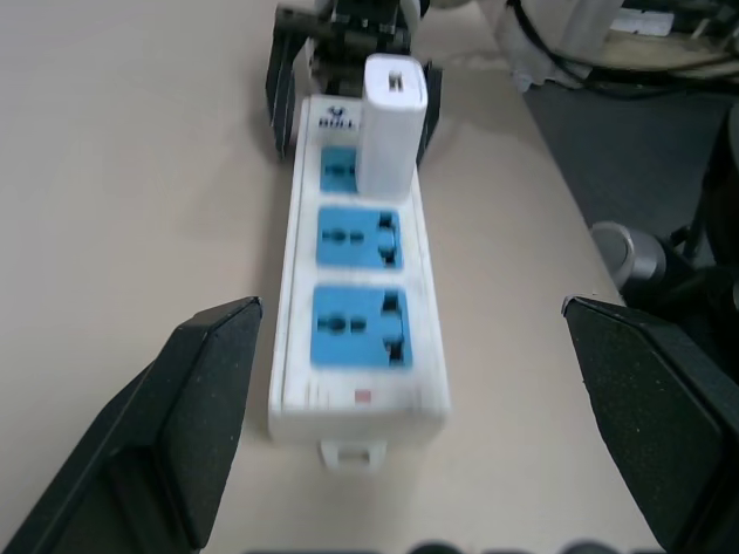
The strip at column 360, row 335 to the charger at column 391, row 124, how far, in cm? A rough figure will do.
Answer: Roughly 8cm in a straight line.
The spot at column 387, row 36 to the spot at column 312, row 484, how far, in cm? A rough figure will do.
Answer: Roughly 22cm in a straight line.
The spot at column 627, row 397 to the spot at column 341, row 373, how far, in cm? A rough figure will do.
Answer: Roughly 9cm in a straight line.
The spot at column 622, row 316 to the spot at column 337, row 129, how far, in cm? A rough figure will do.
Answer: Roughly 17cm in a straight line.
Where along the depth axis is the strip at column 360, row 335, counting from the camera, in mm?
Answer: It's roughly 154mm from the lens.
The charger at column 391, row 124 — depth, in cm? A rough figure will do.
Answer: I'd estimate 17cm.
